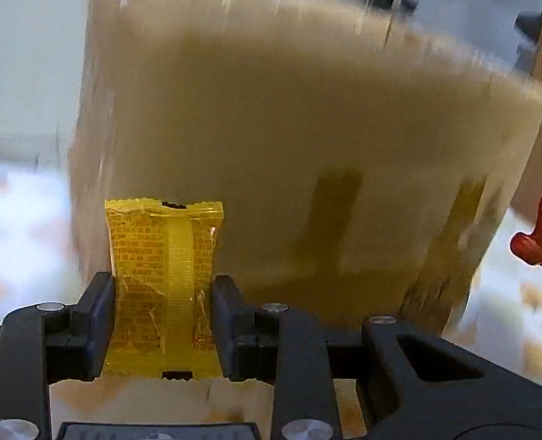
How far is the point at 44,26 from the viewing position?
1417 millimetres

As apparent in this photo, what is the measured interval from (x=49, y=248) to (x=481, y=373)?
381 mm

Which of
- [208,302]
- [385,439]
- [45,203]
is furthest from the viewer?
[45,203]

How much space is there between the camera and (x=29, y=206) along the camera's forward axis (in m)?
0.433

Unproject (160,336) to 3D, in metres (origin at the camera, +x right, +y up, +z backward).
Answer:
(-0.031, -0.035, -0.141)

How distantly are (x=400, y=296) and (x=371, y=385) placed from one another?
0.264 m

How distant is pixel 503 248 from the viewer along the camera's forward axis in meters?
0.621

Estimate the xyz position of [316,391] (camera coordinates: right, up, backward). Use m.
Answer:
(0.008, -0.027, -0.077)

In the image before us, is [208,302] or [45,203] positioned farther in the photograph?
[45,203]

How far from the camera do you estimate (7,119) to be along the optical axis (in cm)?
152.3

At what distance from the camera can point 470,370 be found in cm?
8.4

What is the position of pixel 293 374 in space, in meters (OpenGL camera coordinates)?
(0.004, -0.026, -0.082)

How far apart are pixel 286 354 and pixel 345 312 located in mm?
240

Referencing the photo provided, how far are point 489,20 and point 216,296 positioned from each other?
1.561 meters

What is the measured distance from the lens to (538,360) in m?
0.437

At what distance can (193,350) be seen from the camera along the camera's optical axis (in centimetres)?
14.3

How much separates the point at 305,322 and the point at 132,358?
6.3cm

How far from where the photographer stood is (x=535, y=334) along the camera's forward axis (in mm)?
473

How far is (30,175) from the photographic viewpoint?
1.571 ft

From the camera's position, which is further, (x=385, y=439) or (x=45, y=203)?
(x=45, y=203)

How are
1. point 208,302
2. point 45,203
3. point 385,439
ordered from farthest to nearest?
point 45,203 → point 208,302 → point 385,439

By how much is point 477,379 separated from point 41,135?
175.6 cm
